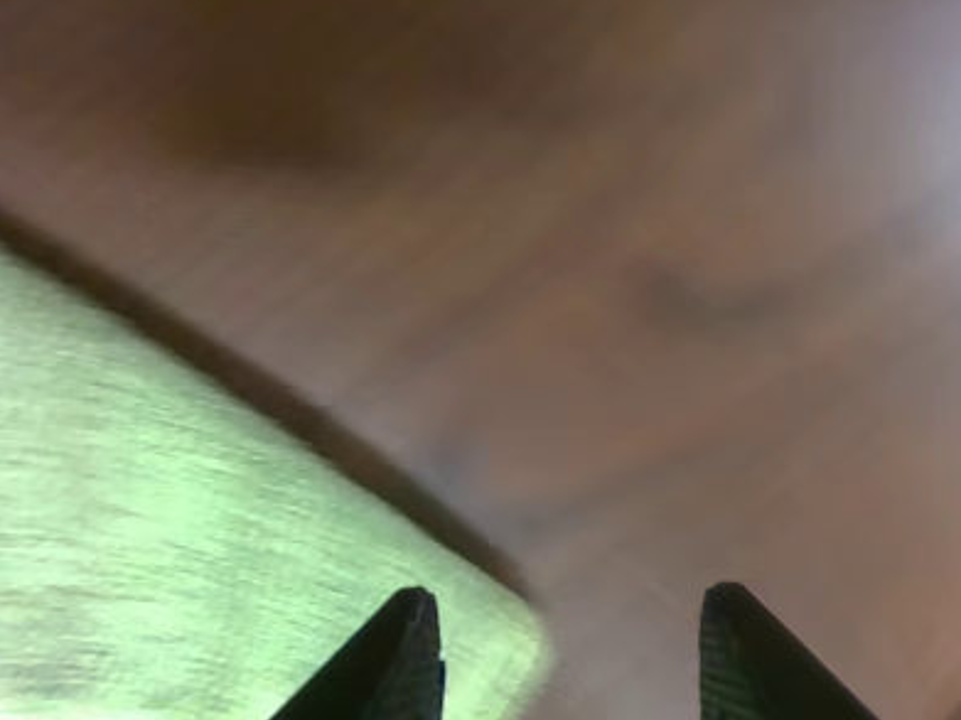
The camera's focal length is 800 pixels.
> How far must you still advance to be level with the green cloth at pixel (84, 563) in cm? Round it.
6 cm along the approach axis.
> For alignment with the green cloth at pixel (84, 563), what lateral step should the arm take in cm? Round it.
Best guess: 10 cm to the left.
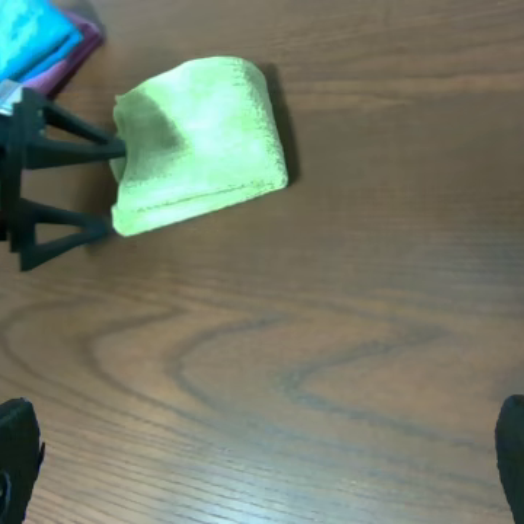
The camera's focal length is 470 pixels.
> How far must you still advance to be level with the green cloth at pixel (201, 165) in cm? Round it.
30 cm along the approach axis.
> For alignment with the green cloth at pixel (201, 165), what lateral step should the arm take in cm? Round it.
Best guess: 5 cm to the left.
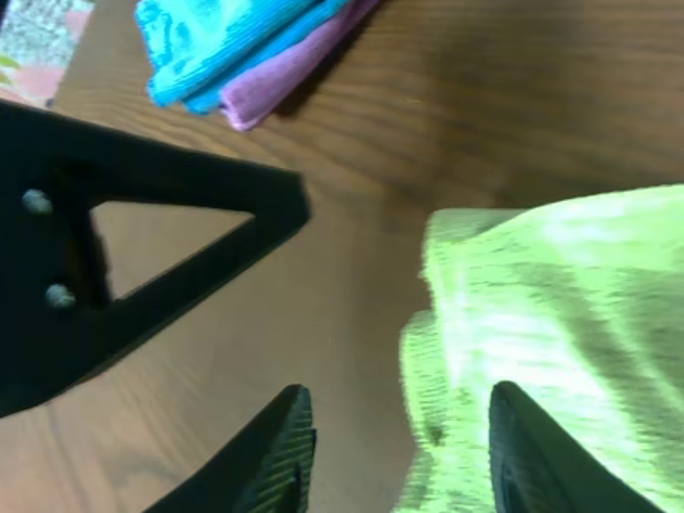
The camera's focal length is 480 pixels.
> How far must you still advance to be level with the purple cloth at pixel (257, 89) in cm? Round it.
22 cm along the approach axis.
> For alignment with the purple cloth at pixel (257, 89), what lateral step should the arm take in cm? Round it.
Best guess: 8 cm to the left.
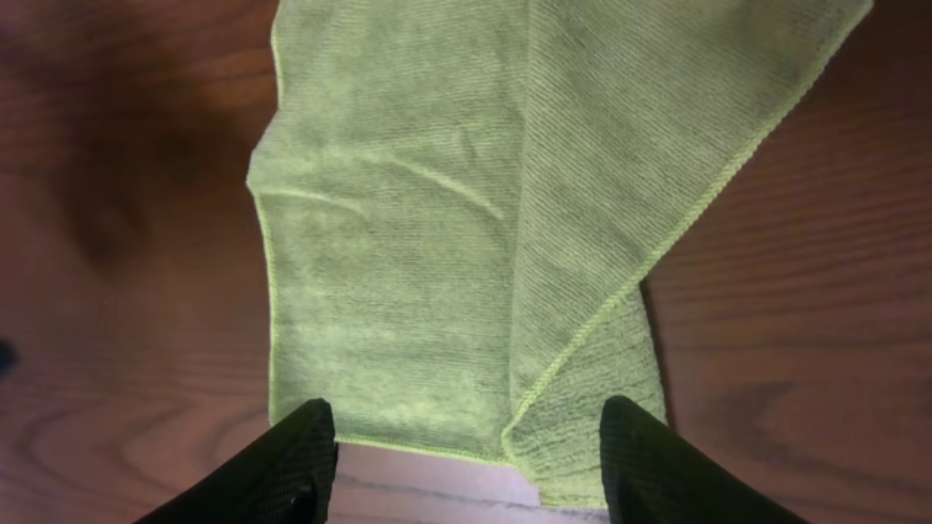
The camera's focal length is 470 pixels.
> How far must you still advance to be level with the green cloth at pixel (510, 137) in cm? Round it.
16 cm along the approach axis.
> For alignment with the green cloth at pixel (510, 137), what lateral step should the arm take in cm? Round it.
Best guess: 2 cm to the right.
